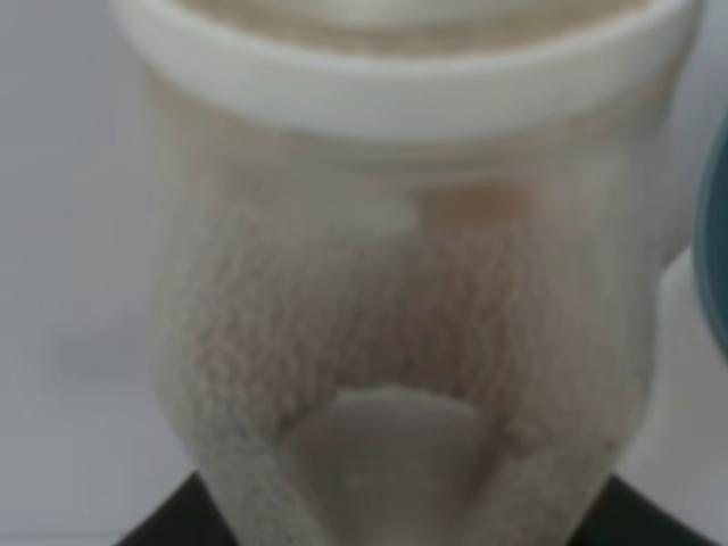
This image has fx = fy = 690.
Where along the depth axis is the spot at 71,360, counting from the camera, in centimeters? The camera is 20.0 centimeters from the spot at 71,360.
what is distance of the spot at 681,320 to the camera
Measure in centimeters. Maybe 15.3 centimeters.
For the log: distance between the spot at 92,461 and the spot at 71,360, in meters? They're about 0.032 meters apart.
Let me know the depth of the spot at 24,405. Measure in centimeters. It's about 20.5 centimeters away.
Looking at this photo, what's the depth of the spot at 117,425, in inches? Looks like 8.1 inches.
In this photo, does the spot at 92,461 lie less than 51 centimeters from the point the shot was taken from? yes
